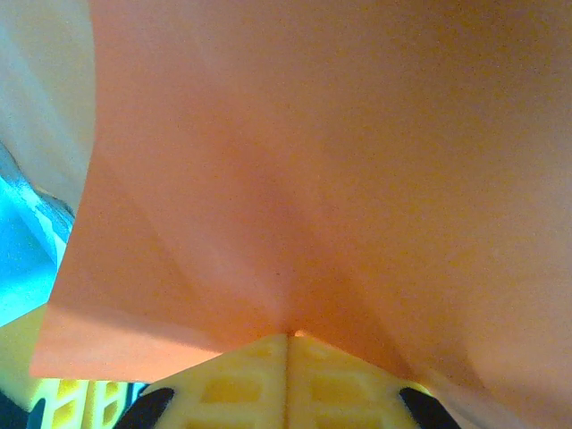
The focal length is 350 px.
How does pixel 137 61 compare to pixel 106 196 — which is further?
pixel 106 196

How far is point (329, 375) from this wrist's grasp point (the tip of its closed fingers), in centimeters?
2.4

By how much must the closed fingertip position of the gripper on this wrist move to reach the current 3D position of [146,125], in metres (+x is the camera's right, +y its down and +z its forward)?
(-0.038, -0.061, 0.000)

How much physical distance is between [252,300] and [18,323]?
0.295 ft

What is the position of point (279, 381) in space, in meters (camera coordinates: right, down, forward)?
(-0.001, 0.031, 0.067)

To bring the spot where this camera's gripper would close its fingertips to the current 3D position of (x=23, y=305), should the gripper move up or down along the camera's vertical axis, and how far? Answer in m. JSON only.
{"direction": "down", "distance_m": 0.100}

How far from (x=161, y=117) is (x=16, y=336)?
0.097 metres

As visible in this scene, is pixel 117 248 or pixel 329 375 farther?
pixel 117 248

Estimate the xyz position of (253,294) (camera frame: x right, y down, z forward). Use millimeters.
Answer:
(-9, 21, 97)

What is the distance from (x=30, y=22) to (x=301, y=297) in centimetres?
11.7

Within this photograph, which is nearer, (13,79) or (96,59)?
(96,59)

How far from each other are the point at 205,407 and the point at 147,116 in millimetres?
70

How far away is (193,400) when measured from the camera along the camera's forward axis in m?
0.061

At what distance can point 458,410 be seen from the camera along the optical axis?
0.238 feet

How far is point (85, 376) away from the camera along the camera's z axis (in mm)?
123

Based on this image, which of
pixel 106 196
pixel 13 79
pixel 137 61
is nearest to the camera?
pixel 137 61

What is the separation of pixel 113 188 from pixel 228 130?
0.062m

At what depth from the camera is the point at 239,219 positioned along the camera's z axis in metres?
0.087

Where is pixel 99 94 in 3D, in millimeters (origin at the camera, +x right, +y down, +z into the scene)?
(-54, -36, 102)

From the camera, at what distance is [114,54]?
87mm

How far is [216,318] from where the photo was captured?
110 millimetres

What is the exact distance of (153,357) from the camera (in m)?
0.123

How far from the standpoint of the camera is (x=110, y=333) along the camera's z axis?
4.99 inches

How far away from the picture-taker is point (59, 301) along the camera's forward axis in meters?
0.126

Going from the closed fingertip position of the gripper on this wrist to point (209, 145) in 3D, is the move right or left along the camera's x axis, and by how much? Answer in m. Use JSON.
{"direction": "left", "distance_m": 0.018}

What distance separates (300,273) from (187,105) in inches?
1.81

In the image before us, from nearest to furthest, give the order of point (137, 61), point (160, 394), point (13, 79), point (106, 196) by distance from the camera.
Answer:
point (160, 394) → point (137, 61) → point (106, 196) → point (13, 79)
